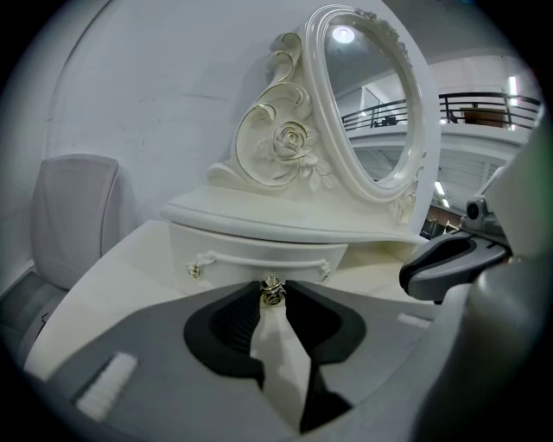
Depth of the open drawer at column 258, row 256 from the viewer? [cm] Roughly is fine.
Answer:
10 cm
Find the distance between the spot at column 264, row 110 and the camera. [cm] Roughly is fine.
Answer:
16 cm
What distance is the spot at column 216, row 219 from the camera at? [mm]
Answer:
85 mm
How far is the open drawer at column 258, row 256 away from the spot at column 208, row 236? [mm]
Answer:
44 mm
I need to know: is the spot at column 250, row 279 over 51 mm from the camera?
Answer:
Yep
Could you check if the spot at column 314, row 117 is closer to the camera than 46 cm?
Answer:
Yep
